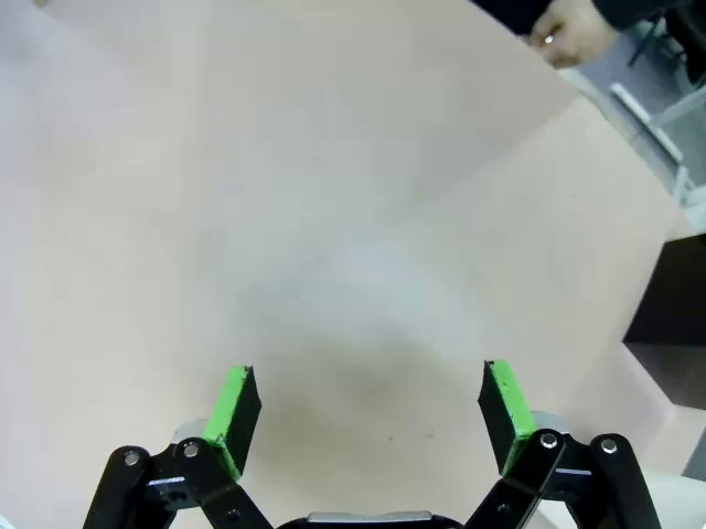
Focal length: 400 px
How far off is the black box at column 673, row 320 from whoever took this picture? 0.236 m.
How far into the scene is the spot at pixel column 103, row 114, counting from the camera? 0.239 m.
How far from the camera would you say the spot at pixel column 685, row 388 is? 0.248 m.
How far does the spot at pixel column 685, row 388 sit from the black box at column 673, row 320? 0.075 m.
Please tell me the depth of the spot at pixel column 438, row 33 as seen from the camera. 0.280 m.
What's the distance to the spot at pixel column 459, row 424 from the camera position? 0.255 m.
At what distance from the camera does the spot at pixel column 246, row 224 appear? 0.247 m.
